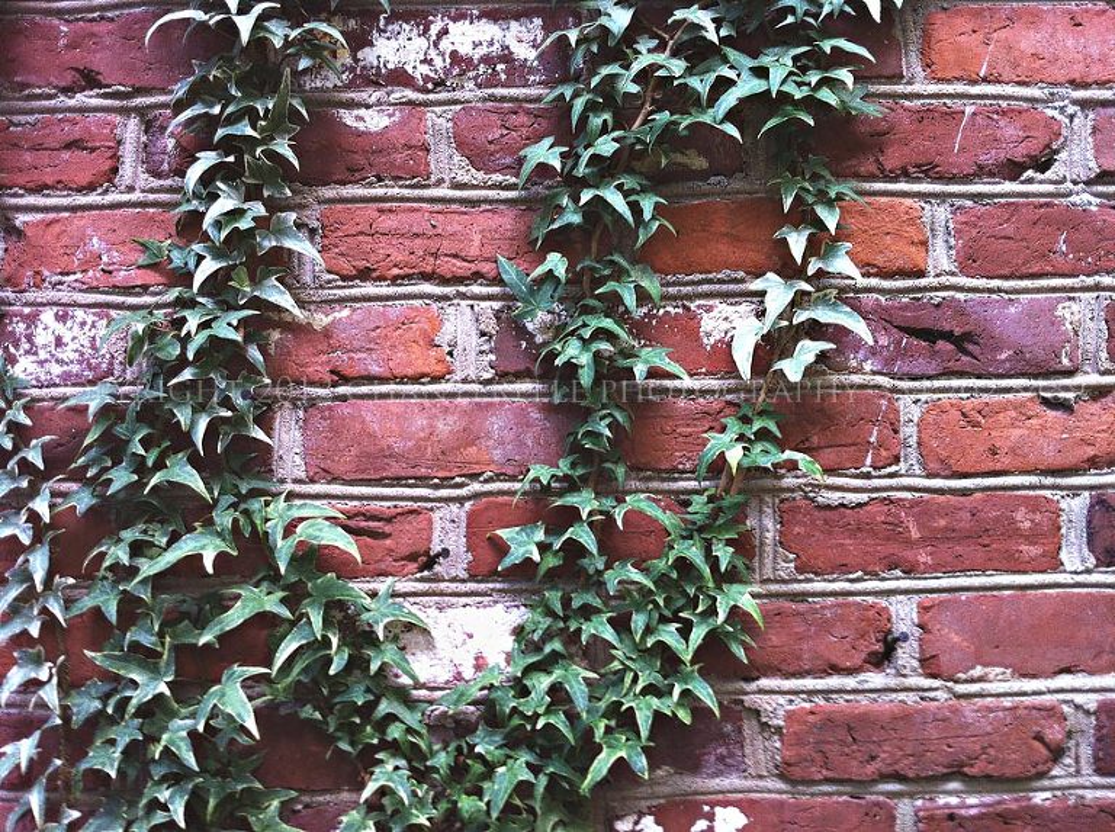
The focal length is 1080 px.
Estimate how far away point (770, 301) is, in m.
0.774
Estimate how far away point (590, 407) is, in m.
0.788
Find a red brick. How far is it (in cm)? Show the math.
Position in the image: (922, 739)
Endpoints: (783, 745), (1064, 736)
Size in pixels = √((1064 - 783)² + (745 - 736)²) = 281 px
Physical size ≈ 20.6 cm
Distance from the camera = focal length × physical size / size in pixels = 1080 × 20.6 / 281 = 79.2 cm
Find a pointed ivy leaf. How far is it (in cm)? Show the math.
Position in the image: (835, 315)
Endpoints: (797, 310), (874, 337)
Size in pixels = √((874 - 797)² + (337 - 310)²) = 82 px
Physical size ≈ 5.9 cm
Distance from the camera = focal length × physical size / size in pixels = 1080 × 5.9 / 82 = 77.7 cm
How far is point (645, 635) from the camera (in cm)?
77.4
